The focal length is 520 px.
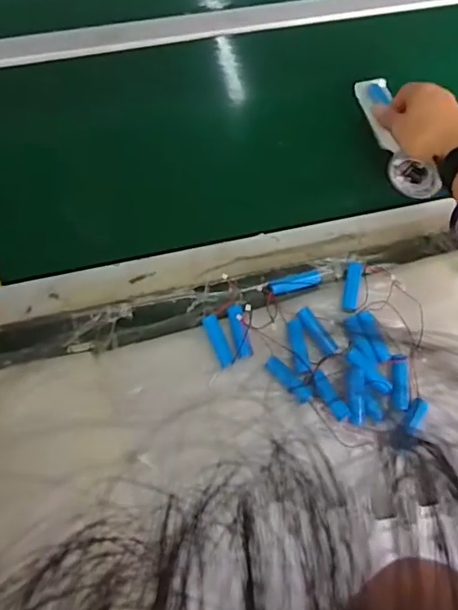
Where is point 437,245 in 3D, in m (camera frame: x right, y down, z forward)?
(0.215, -0.062, 0.532)

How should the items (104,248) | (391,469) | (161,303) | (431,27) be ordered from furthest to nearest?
(104,248) > (431,27) > (161,303) > (391,469)

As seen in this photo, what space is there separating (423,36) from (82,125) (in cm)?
48.5

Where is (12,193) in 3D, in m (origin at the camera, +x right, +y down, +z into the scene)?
(-0.291, -0.150, 0.704)

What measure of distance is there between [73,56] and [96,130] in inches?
3.96

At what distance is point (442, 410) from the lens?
1.497ft

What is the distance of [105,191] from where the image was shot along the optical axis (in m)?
0.785

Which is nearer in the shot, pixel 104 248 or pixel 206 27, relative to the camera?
pixel 206 27

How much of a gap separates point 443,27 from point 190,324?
536 millimetres

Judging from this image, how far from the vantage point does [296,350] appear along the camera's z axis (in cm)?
48.1

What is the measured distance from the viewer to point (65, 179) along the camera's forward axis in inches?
29.24

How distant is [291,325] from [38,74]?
483 mm

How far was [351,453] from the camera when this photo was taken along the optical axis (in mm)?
455

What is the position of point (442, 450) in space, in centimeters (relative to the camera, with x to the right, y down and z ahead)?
(18.1, 12.3, 44.4)

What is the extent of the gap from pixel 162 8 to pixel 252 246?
0.581m

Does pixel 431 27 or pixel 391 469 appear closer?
pixel 391 469

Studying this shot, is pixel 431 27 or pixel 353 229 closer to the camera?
pixel 353 229

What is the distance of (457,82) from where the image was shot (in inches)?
27.64

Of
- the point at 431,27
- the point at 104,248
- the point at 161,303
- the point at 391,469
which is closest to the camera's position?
the point at 391,469

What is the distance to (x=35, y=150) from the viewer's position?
0.706 m

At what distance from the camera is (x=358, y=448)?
0.456m

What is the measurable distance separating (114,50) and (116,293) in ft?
1.259

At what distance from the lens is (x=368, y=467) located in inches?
17.78
